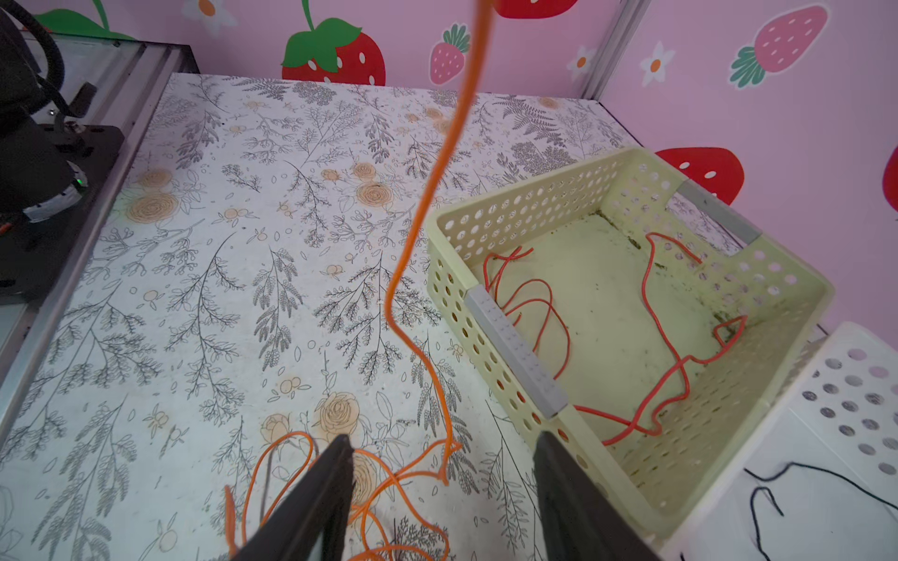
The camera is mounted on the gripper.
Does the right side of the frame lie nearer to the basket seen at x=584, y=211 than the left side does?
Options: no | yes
yes

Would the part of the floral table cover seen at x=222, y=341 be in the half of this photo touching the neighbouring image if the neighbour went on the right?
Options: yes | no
no

